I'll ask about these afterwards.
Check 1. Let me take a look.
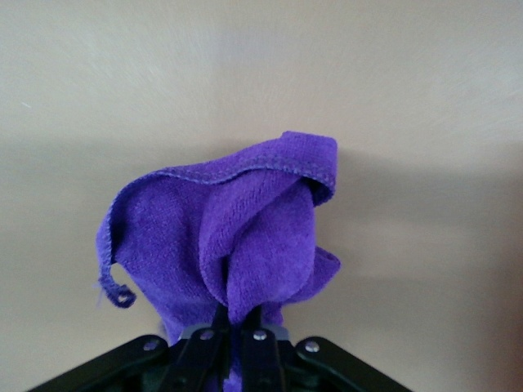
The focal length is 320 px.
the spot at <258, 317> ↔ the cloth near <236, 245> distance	3.2 cm
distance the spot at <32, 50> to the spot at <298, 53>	16.6 cm
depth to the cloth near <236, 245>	13.3 cm
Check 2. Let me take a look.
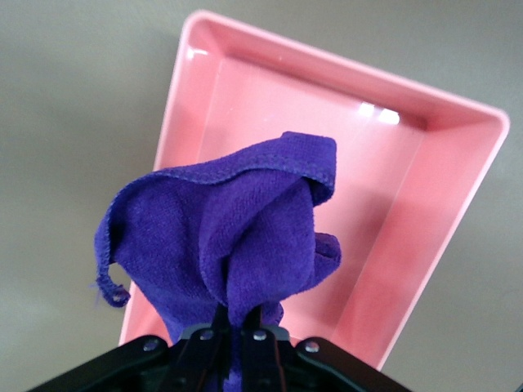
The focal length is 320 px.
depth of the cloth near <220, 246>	12.9 cm
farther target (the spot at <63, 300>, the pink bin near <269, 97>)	the spot at <63, 300>
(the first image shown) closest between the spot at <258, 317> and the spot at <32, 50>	the spot at <258, 317>
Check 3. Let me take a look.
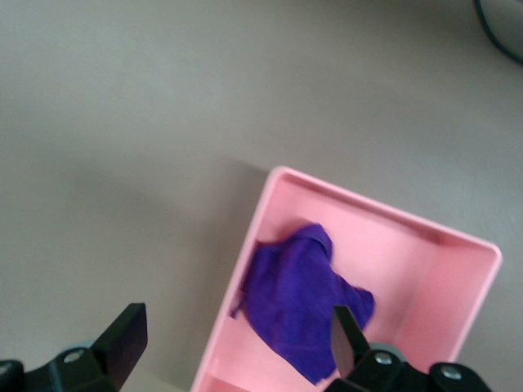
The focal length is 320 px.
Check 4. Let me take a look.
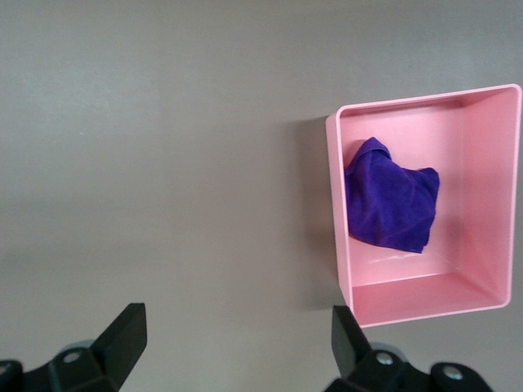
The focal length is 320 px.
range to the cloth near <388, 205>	49.8 cm
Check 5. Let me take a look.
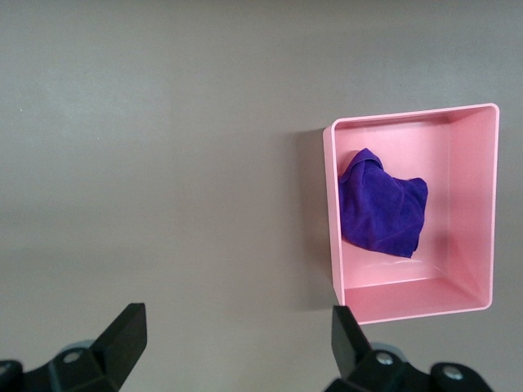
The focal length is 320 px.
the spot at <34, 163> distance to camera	53.7 cm
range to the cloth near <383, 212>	53.6 cm
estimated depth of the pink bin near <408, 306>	52.6 cm
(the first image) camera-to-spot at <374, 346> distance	22.3 cm
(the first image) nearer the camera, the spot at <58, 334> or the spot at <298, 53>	the spot at <298, 53>
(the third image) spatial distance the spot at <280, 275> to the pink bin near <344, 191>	13.9 cm
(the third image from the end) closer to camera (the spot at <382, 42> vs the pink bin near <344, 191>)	the pink bin near <344, 191>
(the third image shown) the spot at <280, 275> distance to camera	38.8 cm
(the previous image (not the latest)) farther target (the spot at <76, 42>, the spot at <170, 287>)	the spot at <170, 287>
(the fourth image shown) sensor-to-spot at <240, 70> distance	48.0 cm
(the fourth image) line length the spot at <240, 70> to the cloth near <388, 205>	31.3 cm
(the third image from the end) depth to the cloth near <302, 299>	39.5 cm
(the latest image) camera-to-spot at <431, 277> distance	59.9 cm
